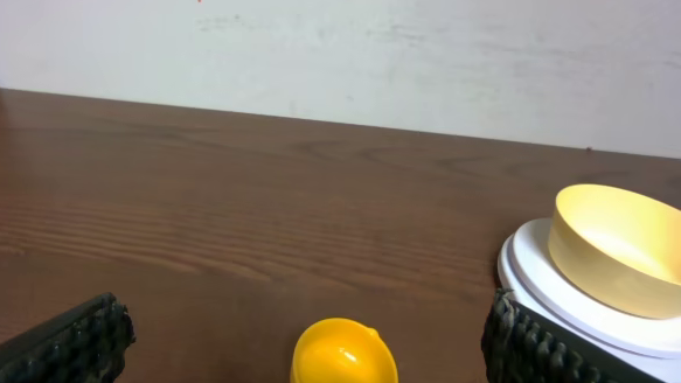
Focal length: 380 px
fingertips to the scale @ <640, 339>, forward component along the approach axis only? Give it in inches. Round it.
5
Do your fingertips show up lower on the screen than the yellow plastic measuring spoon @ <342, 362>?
no
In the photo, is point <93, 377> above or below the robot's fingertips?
below
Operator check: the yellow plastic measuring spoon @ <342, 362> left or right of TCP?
right
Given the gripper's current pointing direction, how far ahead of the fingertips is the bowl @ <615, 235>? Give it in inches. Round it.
8
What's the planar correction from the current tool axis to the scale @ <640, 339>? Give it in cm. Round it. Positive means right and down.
23, 14
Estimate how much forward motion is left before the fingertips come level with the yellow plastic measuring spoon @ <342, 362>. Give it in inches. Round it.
4
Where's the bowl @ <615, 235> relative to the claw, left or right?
right
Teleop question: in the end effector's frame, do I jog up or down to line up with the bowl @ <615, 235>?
down
